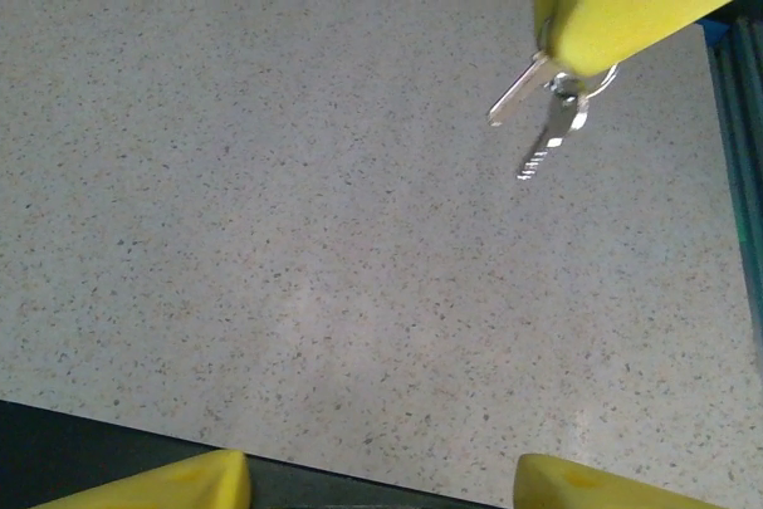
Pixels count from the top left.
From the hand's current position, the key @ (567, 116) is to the right.
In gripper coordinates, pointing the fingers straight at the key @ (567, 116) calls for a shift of 5 centimetres right and 6 centimetres up.
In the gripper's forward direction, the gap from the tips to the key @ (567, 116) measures 8 centimetres.
